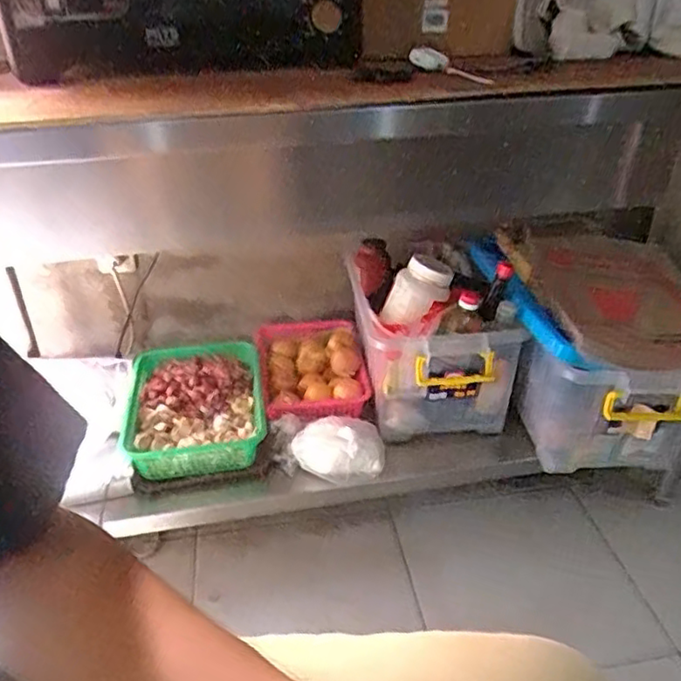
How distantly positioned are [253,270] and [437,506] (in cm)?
68.7

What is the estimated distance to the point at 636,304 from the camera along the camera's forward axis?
1212 mm

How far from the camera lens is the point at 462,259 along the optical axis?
1.293m

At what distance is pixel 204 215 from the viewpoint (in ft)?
4.828

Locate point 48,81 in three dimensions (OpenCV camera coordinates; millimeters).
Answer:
(-394, -350, 859)

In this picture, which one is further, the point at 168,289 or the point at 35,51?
the point at 168,289

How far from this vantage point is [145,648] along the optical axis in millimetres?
320

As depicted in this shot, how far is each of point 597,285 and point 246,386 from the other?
72.8cm

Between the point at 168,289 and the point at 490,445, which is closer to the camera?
the point at 490,445

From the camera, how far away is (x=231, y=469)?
45.47 inches

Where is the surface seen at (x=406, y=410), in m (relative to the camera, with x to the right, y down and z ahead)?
(0.122, 0.131, 1.182)

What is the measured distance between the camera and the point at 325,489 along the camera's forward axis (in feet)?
3.801

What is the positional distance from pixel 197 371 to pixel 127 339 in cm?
34.4

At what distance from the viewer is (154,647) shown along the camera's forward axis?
319mm

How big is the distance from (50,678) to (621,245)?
122.7 centimetres

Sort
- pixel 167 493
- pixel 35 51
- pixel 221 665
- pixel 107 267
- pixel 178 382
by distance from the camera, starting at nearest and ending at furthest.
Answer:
1. pixel 221 665
2. pixel 35 51
3. pixel 167 493
4. pixel 178 382
5. pixel 107 267

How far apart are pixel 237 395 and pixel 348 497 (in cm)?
29.4

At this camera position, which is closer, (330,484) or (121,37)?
(121,37)

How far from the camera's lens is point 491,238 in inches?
51.51

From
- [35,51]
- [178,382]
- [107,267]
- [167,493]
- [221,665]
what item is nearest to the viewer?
[221,665]

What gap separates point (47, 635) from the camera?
33.1cm

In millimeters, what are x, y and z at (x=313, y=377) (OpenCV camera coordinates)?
(-55, 77, 1325)

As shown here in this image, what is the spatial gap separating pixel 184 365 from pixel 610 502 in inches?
35.01
